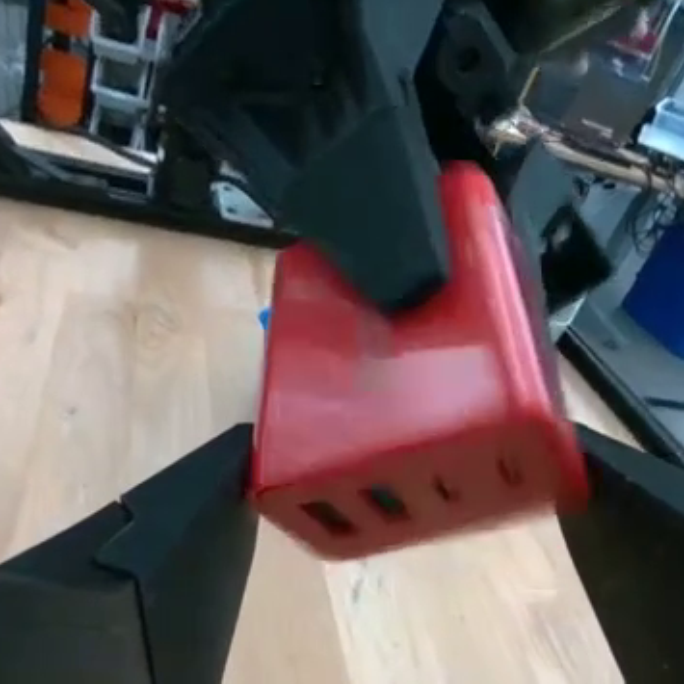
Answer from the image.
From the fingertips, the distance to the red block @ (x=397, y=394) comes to 23 mm.
